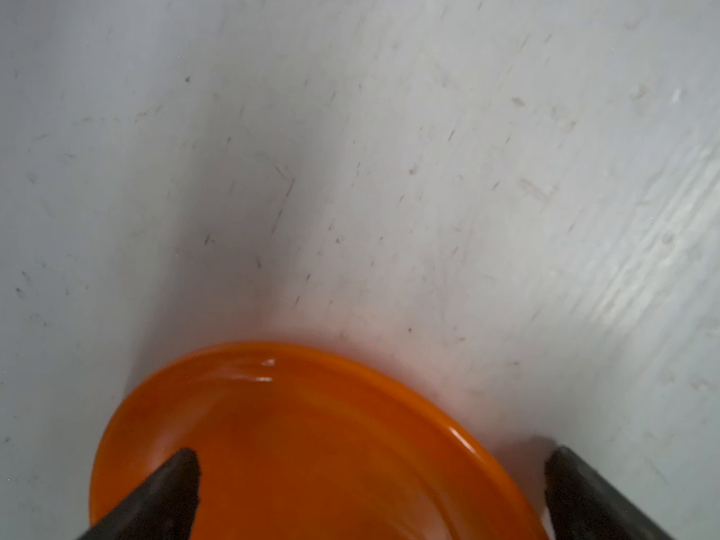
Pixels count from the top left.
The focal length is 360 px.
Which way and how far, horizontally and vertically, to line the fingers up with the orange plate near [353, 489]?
0.4 cm left; 1.5 cm down
